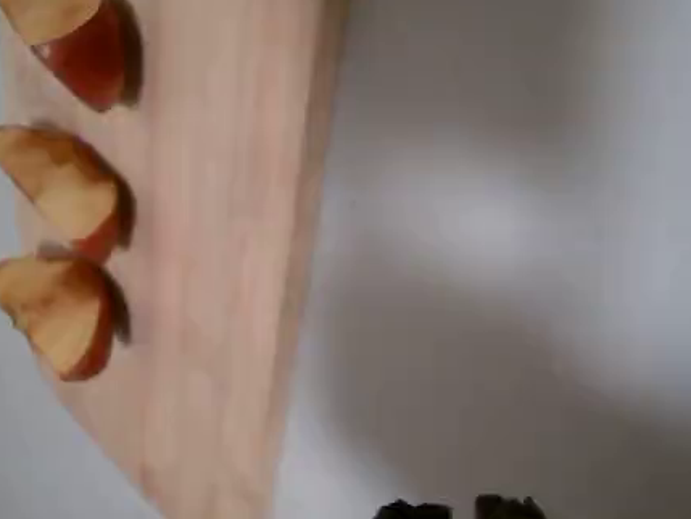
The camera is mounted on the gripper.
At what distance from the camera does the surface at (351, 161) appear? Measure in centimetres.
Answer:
10.4 centimetres, roughly.
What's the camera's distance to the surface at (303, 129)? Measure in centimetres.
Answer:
Maybe 10.0 centimetres.
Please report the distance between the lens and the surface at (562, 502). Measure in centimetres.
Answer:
About 9.5 centimetres.
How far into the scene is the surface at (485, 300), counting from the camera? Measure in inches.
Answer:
Depth: 3.7 inches.
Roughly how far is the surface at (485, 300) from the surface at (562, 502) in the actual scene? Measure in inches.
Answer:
approx 1.5 inches
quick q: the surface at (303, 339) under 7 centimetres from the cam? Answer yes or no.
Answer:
No.
